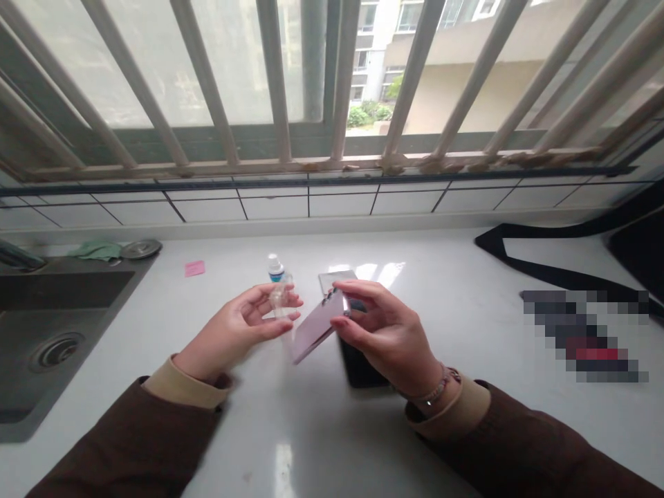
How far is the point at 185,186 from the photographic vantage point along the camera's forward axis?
0.418m

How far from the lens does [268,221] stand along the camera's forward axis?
526 millimetres

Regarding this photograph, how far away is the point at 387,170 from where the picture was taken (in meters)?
0.453

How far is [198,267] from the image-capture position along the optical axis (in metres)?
0.457

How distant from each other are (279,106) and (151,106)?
204 mm

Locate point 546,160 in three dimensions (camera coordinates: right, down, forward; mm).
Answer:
(410, -228, 491)

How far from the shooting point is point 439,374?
0.240 meters

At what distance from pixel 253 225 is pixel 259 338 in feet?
1.247

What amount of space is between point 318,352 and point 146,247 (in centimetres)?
49.6

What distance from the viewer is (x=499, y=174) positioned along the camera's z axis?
504 millimetres

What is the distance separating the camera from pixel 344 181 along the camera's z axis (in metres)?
0.462

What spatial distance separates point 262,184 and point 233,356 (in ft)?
1.294

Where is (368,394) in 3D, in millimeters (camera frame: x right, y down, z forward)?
(45, 249, 292)

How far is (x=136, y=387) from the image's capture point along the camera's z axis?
0.208m

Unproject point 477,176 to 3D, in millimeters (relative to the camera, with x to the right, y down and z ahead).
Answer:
(295, -199, 501)

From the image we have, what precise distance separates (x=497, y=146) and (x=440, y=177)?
0.372ft

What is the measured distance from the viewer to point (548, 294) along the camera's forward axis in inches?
17.72
